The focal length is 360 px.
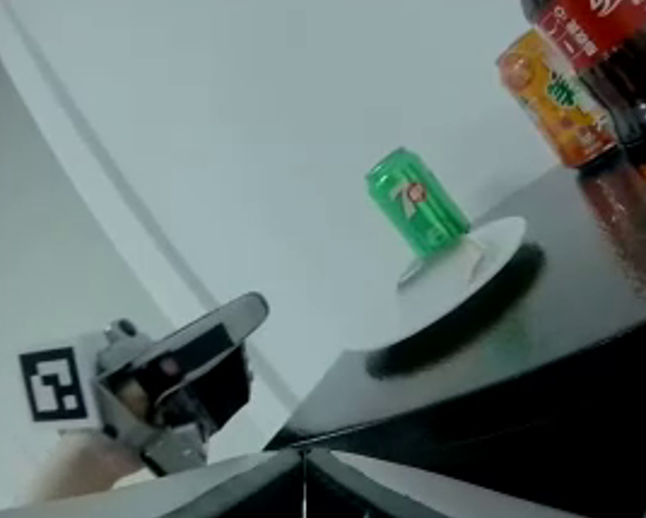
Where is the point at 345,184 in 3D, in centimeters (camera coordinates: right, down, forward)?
(3.3, -10.8, 52.1)

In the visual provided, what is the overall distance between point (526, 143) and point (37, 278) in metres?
1.370

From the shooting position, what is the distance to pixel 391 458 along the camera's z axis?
0.155 meters

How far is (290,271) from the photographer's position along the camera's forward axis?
0.576 metres

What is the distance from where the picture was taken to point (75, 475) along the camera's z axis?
0.710ft

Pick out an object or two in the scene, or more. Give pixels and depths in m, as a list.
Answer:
- plate (468, 261): 0.228 m

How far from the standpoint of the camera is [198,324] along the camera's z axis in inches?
9.63

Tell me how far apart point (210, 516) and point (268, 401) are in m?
0.612

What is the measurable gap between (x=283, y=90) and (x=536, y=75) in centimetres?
36.9

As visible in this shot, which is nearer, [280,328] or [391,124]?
[391,124]

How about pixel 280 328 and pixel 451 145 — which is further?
pixel 280 328

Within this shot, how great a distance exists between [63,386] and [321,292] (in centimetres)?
40.6

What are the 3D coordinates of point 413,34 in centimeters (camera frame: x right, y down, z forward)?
(12.3, -30.2, 44.7)

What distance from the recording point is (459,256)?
242mm

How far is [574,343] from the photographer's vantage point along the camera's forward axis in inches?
4.18

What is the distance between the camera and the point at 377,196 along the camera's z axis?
0.372 metres

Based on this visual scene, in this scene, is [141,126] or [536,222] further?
[141,126]

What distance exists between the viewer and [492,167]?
0.459 meters
